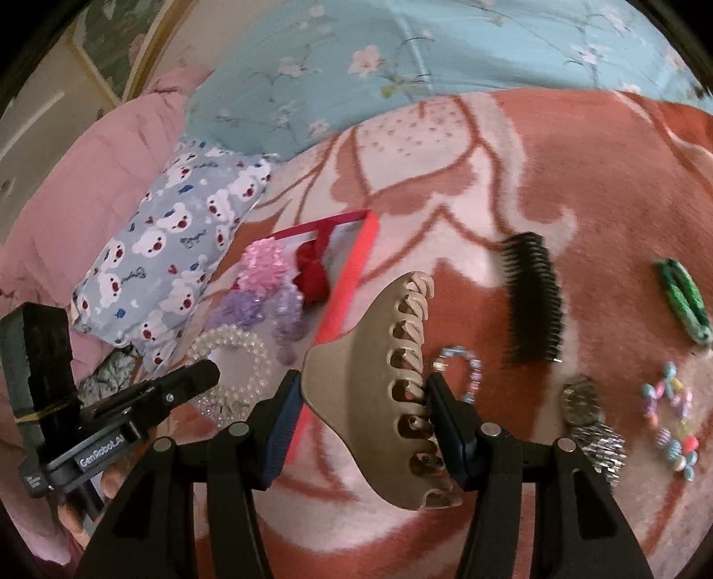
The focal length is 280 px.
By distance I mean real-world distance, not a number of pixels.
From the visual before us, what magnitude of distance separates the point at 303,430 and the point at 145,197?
58.7 centimetres

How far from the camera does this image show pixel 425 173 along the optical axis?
1.075 ft

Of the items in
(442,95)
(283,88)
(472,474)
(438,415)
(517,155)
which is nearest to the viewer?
(472,474)

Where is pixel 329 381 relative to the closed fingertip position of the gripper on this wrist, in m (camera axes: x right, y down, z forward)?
(-0.015, -0.004, -0.016)

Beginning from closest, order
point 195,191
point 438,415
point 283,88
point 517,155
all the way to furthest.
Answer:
point 438,415 < point 517,155 < point 283,88 < point 195,191

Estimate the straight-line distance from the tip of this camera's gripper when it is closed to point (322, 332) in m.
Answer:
0.114

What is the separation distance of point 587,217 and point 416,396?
0.243 metres

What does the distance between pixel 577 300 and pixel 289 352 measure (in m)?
0.267

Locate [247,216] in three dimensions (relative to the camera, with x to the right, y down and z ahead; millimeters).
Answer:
(-257, -199, 561)

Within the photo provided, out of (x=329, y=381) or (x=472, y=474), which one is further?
(x=329, y=381)

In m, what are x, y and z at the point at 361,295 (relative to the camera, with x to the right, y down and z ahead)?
(0.000, -0.009, 0.276)

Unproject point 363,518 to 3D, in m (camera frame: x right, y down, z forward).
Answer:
(0.002, 0.150, 0.150)

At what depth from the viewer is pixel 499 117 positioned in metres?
0.270

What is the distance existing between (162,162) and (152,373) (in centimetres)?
51.7

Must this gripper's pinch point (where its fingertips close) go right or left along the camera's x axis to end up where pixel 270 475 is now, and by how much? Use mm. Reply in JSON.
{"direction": "left", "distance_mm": 28}

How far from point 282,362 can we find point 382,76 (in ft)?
1.483

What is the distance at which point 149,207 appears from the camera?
1.370 ft

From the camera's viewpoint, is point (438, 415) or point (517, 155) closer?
point (438, 415)

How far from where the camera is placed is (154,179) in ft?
1.575

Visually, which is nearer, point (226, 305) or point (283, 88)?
point (226, 305)

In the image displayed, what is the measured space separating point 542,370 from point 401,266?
0.551 ft

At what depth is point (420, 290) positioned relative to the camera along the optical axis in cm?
12.8

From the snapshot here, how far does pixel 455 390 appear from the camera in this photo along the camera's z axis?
186 mm

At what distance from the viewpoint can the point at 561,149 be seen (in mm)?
224

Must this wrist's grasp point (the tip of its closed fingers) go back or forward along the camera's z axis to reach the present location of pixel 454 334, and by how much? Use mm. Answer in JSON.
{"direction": "forward", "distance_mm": 81}

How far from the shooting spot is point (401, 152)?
368 mm

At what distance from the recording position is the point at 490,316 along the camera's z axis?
20.4cm
